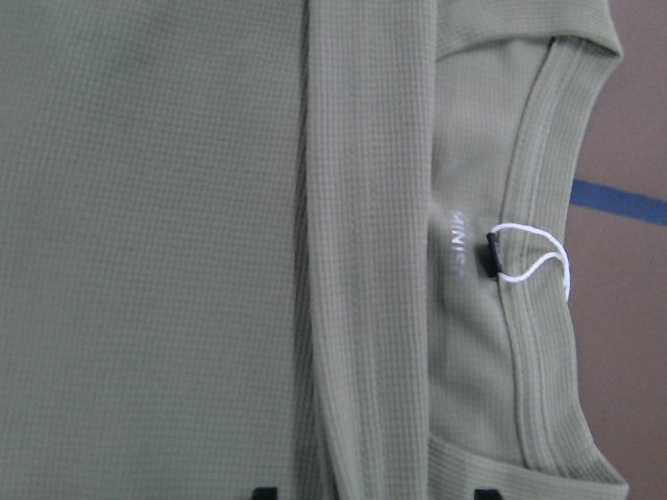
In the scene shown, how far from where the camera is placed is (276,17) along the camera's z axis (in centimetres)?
16.6

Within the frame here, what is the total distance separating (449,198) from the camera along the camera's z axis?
0.560 ft

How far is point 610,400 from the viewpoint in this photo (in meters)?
0.176

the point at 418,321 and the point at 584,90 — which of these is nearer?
the point at 418,321

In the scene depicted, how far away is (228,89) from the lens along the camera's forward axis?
161mm

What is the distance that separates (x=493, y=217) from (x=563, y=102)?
2.11 inches

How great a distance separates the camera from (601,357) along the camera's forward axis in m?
0.177

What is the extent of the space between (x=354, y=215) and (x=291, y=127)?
0.037 m

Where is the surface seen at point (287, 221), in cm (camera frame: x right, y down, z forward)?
(-1.6, -0.9, 16.1)

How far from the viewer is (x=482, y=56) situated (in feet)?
0.589

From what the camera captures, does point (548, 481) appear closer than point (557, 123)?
Yes

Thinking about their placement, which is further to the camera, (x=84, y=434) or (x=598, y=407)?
(x=598, y=407)

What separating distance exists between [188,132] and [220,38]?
35 millimetres

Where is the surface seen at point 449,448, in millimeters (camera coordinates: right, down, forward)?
(38, 66, 160)

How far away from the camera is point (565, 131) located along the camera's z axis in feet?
0.593

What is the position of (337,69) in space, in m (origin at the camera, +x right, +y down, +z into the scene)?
(0.001, -0.061, 0.165)

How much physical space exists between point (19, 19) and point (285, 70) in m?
0.085

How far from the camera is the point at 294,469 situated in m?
0.154

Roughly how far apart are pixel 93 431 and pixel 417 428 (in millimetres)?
101

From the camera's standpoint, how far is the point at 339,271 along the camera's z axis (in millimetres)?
160
